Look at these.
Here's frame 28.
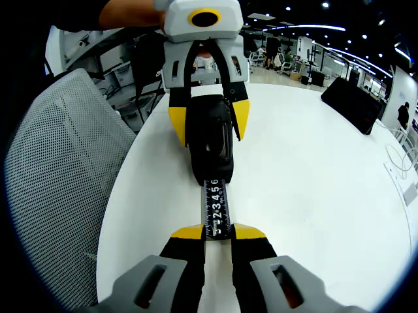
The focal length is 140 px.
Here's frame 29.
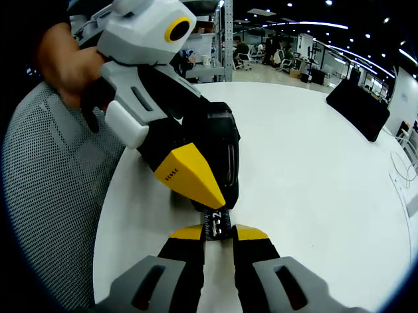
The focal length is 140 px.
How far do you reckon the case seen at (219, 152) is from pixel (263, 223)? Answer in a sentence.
The actual distance between the case seen at (219, 152) and pixel (263, 223) is close to 3.4in.
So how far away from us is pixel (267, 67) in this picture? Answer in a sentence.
The camera is separated from pixel (267, 67) by 150.2in.
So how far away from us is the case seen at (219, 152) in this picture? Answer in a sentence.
As far as I can tell, the case seen at (219, 152) is 3.9in from the camera.
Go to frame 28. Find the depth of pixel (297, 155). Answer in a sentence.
Pixel (297, 155) sits 7.2in from the camera.
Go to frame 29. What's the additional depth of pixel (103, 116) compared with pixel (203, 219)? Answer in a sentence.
Pixel (103, 116) is farther from the camera than pixel (203, 219) by 2.3in.
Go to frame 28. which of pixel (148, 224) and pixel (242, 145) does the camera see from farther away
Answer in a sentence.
Of pixel (148, 224) and pixel (242, 145), the one farther from the camera is pixel (242, 145).
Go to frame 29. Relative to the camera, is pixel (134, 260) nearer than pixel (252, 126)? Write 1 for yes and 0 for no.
1
